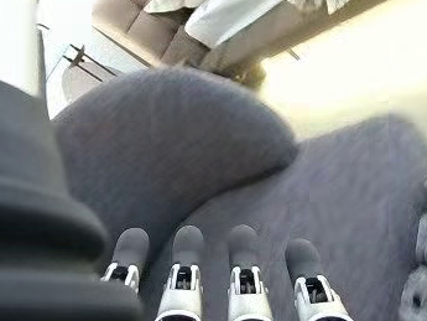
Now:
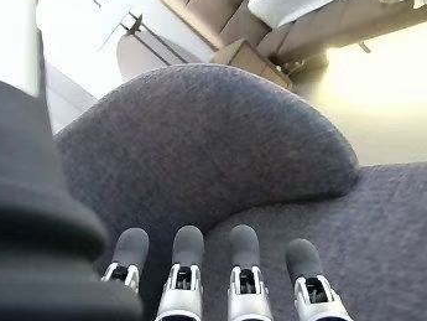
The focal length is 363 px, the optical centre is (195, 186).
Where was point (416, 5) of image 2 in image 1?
[330, 11]
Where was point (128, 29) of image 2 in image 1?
[71, 60]
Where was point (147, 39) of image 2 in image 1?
[92, 68]
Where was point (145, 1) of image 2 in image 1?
[86, 35]
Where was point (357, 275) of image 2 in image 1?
[305, 224]
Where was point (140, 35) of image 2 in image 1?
[84, 65]
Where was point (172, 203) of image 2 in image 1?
[137, 205]
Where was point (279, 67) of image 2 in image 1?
hidden
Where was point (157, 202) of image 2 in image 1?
[123, 205]
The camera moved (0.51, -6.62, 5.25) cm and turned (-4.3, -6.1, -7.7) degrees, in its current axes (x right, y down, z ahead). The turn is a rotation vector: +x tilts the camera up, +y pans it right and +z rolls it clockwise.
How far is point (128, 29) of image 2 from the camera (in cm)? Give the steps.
In image 1: (71, 60)
Lens distortion: small
Without the rotation = (71, 60) rotated by (4.3, 6.1, 7.7) degrees = (129, 20)
Disparity in y = 20 − 29 = -9 px, too small to triangulate
Depth by eye ≈ 169.6 cm
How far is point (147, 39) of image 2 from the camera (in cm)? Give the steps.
In image 1: (92, 68)
Lens distortion: small
Without the rotation = (92, 68) rotated by (4.3, 6.1, 7.7) degrees = (149, 30)
Disparity in y = 30 − 39 = -9 px, too small to triangulate
Depth by eye ≈ 174.2 cm
